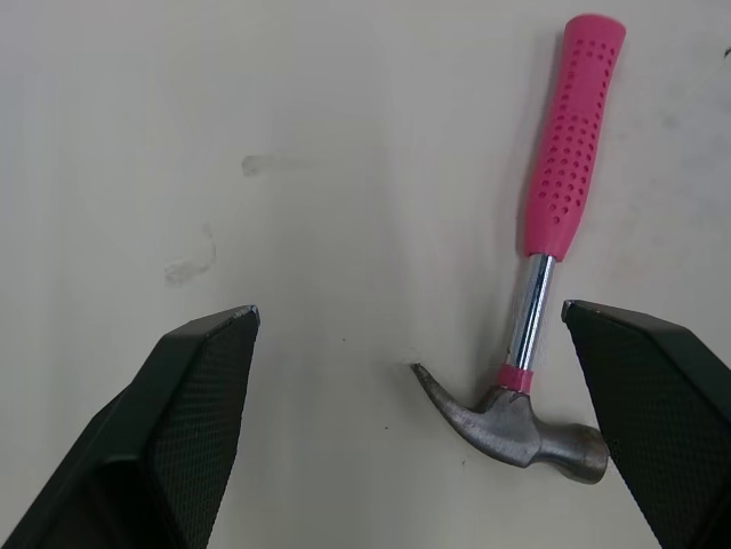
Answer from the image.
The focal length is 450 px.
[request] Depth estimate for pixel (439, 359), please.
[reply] Roughly 169 millimetres from the viewpoint.
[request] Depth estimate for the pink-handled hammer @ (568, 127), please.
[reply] Roughly 173 millimetres from the viewpoint.
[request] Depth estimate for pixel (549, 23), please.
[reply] Roughly 194 millimetres from the viewpoint.
